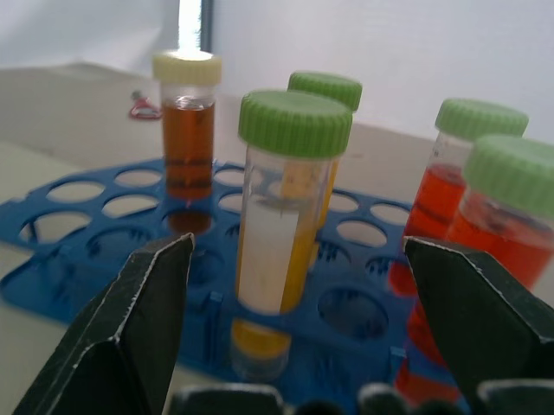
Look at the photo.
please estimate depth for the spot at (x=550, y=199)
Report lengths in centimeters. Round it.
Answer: approx. 8 cm
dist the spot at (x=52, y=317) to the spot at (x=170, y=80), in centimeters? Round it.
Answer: approx. 13 cm
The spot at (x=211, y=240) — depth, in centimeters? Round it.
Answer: approx. 16 cm
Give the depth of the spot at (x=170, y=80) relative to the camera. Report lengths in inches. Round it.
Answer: approx. 6 in
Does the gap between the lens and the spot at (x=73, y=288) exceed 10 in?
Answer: nope
